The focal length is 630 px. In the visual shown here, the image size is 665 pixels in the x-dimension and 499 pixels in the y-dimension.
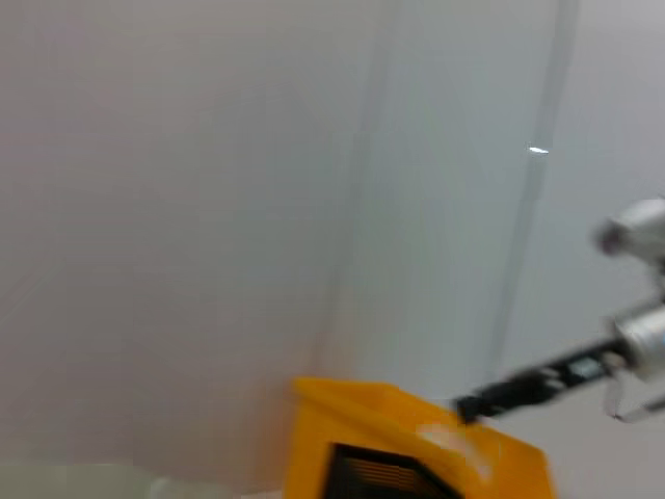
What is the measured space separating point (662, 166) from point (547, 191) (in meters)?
0.15

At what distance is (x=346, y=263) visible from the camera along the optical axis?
2.123 ft

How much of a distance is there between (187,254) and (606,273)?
61.6cm

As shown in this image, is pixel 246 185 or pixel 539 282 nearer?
pixel 246 185

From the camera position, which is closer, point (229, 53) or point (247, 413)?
point (229, 53)

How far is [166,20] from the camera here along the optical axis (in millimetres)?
446

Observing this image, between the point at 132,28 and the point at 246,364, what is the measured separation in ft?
0.95

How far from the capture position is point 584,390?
0.86 m

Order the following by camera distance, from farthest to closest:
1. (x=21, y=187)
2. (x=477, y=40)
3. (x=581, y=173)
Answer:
(x=581, y=173), (x=477, y=40), (x=21, y=187)

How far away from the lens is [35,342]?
424 mm

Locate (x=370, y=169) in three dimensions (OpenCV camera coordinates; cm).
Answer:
(4.6, -8.5, 65.0)

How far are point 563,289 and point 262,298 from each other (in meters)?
0.51

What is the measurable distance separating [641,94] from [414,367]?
1.607 feet

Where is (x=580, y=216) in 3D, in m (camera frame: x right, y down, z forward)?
(0.359, -0.050, 0.898)

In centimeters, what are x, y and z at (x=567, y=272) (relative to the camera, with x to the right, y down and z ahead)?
(34.1, 2.9, 89.7)

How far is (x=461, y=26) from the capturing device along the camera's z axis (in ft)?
2.36

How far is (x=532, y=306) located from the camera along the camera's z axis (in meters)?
0.92

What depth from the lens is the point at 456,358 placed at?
0.86 meters

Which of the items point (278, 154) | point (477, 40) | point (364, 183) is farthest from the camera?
point (477, 40)

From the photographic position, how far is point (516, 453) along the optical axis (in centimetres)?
56.2

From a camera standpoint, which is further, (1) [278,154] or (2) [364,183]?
(2) [364,183]

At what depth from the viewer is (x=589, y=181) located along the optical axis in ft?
2.95

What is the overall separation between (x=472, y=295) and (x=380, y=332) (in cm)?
20.6
